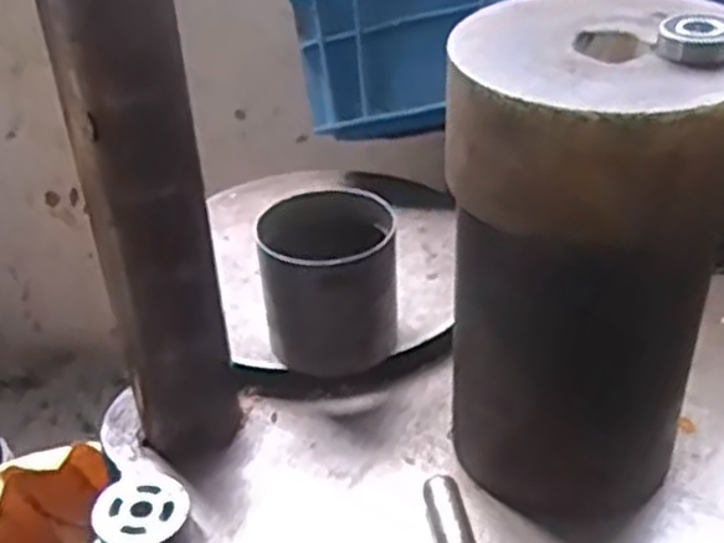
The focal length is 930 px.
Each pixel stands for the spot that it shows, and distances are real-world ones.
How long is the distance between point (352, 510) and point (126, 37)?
285mm

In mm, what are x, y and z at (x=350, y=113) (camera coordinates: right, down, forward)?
(-9, -127, 760)

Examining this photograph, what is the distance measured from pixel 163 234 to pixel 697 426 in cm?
34.4

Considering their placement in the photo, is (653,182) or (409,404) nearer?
(653,182)

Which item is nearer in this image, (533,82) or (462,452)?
(533,82)

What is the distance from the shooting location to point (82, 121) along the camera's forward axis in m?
0.46

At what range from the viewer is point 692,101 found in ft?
1.25

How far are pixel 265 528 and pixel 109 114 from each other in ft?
0.80

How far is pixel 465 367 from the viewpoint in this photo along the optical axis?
0.53 m

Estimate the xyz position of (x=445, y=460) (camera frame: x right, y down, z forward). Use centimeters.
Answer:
(5.1, 11.5, 56.7)

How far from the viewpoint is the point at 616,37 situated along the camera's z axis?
0.45 metres

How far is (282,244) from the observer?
0.60 meters

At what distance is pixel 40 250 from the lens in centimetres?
126.6

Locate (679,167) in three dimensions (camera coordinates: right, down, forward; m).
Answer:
(0.132, -0.043, 0.396)

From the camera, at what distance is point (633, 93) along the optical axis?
39.0 cm

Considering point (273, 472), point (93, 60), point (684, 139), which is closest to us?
point (684, 139)

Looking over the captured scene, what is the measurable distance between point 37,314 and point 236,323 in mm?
767

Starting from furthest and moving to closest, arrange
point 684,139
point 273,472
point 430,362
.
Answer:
1. point 430,362
2. point 273,472
3. point 684,139

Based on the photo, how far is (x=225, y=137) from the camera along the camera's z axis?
1129 mm

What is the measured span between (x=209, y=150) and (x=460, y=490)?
0.71m

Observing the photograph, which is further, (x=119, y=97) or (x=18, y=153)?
(x=18, y=153)

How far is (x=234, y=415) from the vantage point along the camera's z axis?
592 mm

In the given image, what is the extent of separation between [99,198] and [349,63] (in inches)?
12.72
